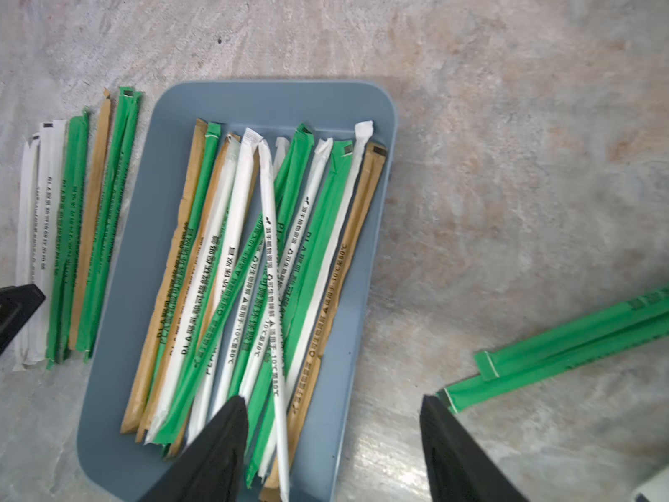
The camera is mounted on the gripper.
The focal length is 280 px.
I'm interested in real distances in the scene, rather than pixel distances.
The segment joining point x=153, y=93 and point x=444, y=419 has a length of 34 cm.
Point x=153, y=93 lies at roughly 28 cm from the camera.
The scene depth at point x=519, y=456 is 16 cm.
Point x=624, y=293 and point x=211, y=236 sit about 27 cm from each other.
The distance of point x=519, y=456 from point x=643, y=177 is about 17 cm.
